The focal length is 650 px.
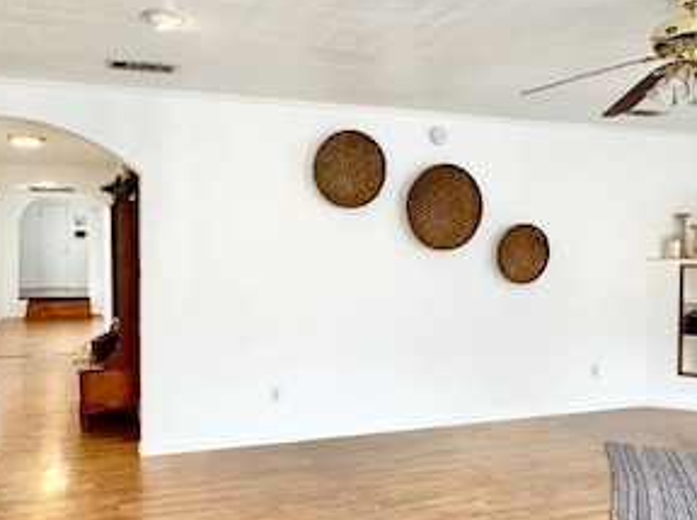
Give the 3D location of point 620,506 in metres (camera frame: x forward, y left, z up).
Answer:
(3.74, -1.45, -1.34)

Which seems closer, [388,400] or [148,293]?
[148,293]

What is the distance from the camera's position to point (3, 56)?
10.9ft

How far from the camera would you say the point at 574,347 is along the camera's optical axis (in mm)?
5848

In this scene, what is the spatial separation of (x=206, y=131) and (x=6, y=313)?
29.5 feet

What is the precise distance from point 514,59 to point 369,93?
3.61ft

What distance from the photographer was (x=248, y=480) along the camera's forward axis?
3.92 metres

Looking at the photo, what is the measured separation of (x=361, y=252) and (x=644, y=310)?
2.83 meters

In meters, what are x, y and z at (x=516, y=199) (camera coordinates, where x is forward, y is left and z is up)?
(5.55, -1.34, 0.50)

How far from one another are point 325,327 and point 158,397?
1.31 m

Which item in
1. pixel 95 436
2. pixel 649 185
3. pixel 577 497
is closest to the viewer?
pixel 577 497

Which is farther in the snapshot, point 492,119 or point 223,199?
point 492,119

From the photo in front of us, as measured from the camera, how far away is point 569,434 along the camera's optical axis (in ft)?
16.9

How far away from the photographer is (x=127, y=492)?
11.9 ft

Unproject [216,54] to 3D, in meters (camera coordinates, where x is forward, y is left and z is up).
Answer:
(3.43, 0.73, 1.11)

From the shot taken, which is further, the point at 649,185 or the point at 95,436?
the point at 649,185

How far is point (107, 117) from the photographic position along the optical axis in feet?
13.4

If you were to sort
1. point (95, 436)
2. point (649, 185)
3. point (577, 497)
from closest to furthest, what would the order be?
1. point (577, 497)
2. point (95, 436)
3. point (649, 185)

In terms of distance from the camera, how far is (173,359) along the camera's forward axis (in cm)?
437

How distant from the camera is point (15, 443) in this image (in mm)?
4424

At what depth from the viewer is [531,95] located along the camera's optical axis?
15.0ft

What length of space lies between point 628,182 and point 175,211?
3.98 m

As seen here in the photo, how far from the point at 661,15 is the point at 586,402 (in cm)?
380
